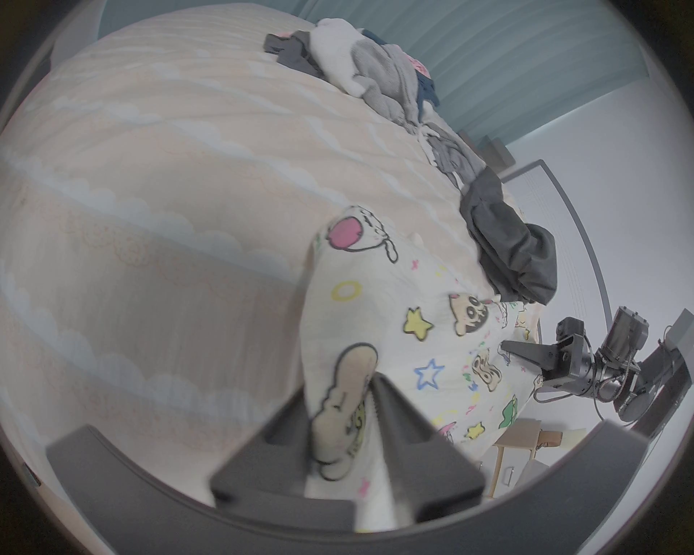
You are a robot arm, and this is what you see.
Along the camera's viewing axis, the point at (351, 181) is 160 millimeters out.
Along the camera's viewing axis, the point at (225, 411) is 66 millimeters out.
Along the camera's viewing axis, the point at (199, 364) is 67 millimeters out.
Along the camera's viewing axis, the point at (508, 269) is 275 millimeters out.
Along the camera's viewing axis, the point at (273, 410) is 81 millimeters out.
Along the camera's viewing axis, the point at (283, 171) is 122 millimeters out.
